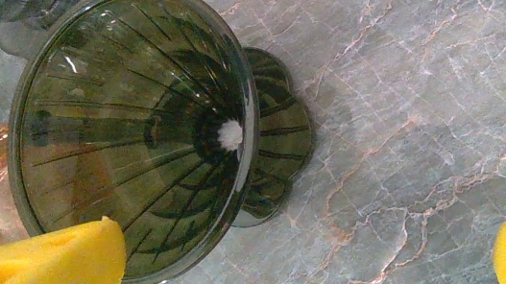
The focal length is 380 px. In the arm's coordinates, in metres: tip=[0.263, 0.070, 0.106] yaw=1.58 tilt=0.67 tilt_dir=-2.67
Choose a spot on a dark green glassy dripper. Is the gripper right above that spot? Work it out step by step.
Dark green glassy dripper: at (132, 131)
Going straight down, the gripper lands at: (374, 195)
Offset right in the picture: about -0.103 m
Offset up in the picture: about 0.030 m
Picture right, in the arm's axes = (cos(yaw), sin(yaw)) = (cos(1.58), sin(1.58)) = (-0.009, 1.000)
Picture up, in the arm's axes = (-sin(yaw), cos(yaw)) = (-1.000, -0.009)
Move = offset right * picture right + offset up * picture up = -0.103 * (-0.009, 1.000) + 0.030 * (-1.000, -0.009) = (-0.029, -0.103) m
Target = tip + move = (0.263, 0.070) + (-0.029, -0.103) = (0.234, -0.033) m
Length of the move = sqrt((-0.029)^2 + (-0.103)^2) = 0.107 m
Lined up (within 0.02 m)? 0.107 >= 0.02, so no
